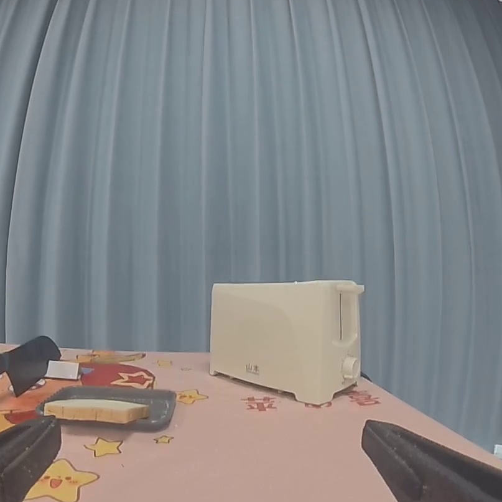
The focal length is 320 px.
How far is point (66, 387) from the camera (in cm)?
40.0
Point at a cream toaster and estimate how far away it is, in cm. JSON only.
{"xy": [282, 336], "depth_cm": 42.7}
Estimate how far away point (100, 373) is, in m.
0.525
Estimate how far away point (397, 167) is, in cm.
123.7
